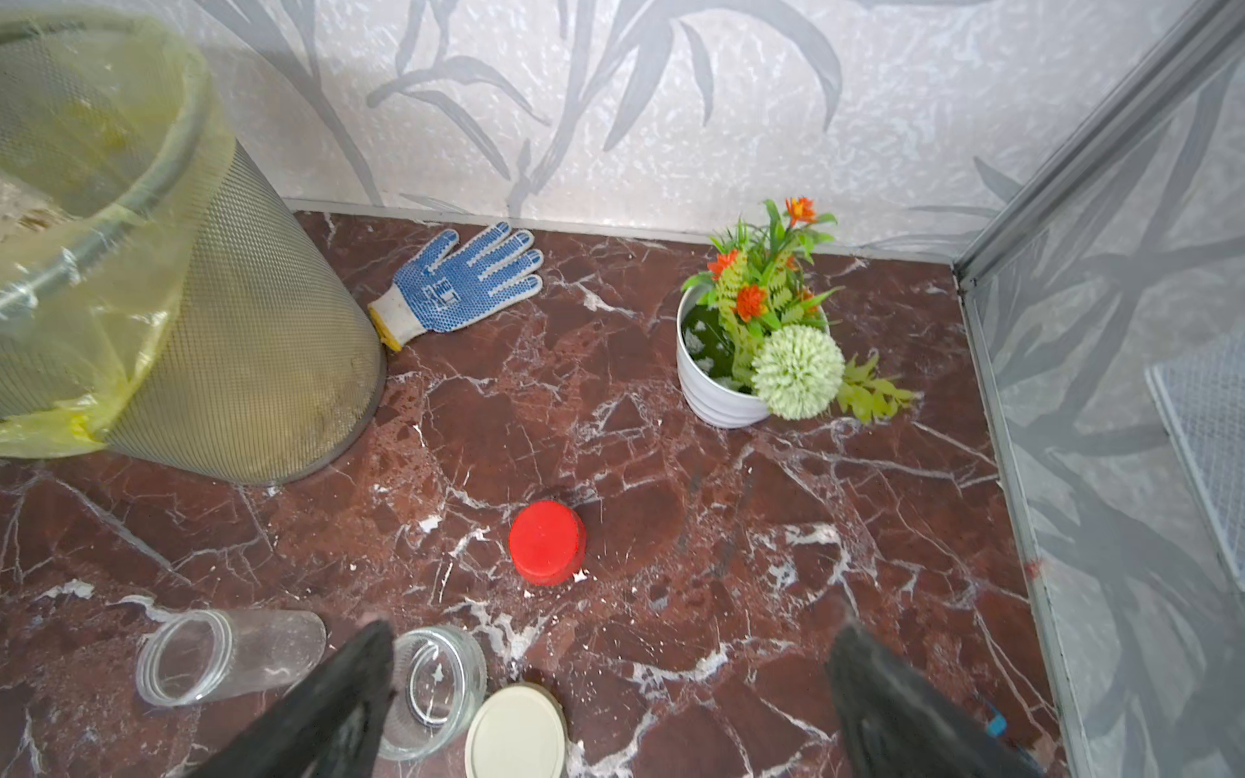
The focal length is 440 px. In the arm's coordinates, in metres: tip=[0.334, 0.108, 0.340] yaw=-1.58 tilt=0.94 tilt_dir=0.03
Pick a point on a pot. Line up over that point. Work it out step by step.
Pot: at (714, 389)
Spot straight below the gripper: (626, 637)
Gap right in the image ≈ 0.076 m
Gap up in the image ≈ 0.173 m
Image right, in the arm's axes = (cos(yaw), sin(yaw)) = (cos(-1.58), sin(-1.58)) = (-0.009, -1.000)
Image up, in the arm's axes = (-sin(yaw), cos(yaw)) = (1.000, -0.009)
Move = gap right × image right + gap up × image up = 0.076 × (-0.009, -1.000) + 0.173 × (1.000, -0.009) = (0.172, -0.078) m
Target = tip + move = (0.334, 0.108) + (0.172, -0.078) = (0.506, 0.030) m
Distance to move = √(0.172² + (-0.078)²) = 0.189 m
Already lined up (within 0.02 m)? 0.189 ≥ 0.02, so no
